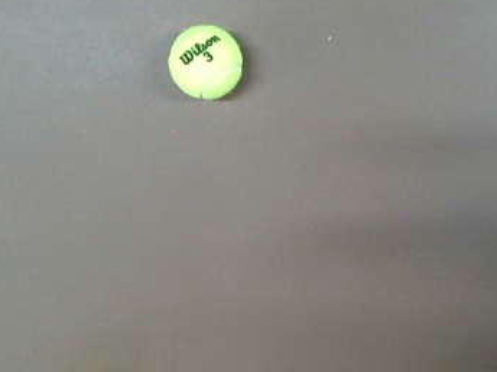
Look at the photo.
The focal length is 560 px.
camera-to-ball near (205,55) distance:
0.50 m
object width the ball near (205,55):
0.07 m
